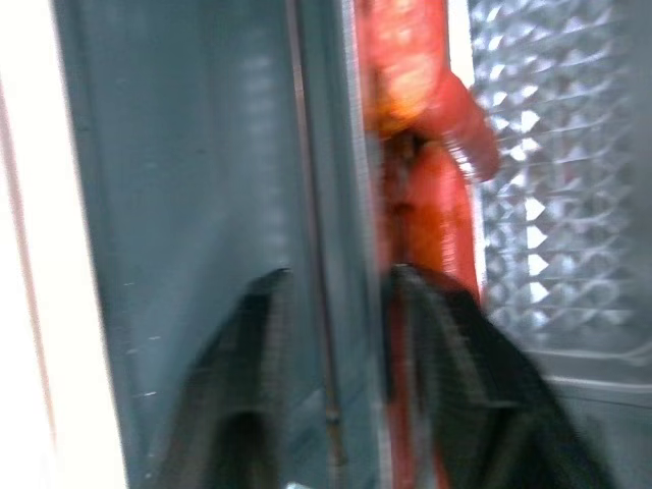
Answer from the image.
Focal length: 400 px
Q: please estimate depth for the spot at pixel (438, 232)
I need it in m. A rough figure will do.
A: 0.10
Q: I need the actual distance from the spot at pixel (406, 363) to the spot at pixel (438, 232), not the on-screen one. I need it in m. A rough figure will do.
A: 0.03
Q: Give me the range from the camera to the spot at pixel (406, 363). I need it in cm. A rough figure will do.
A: 10
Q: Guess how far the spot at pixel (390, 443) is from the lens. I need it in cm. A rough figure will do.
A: 10
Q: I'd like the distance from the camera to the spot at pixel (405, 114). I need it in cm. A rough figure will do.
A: 9
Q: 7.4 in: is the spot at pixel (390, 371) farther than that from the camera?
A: nope
